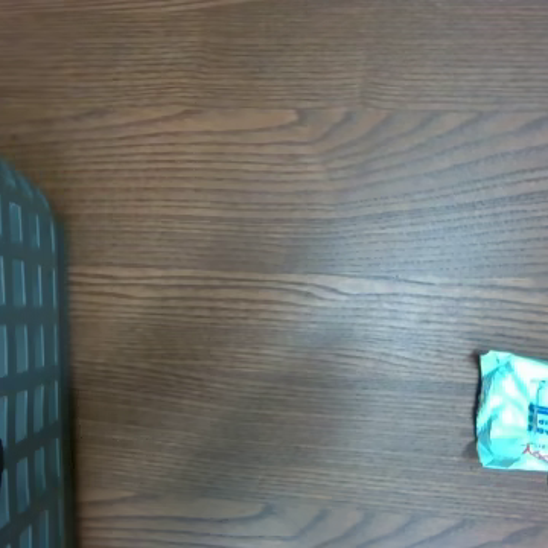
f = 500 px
Which way should the end effector shift to line up with the wipes pack at 541,393, left or right?
A) left
B) right
-> B
Estimate the camera's range to the wipes pack at 541,393.
A) 21.1 cm
B) 14.3 cm
C) 45.9 cm
D) 31.1 cm
-> D
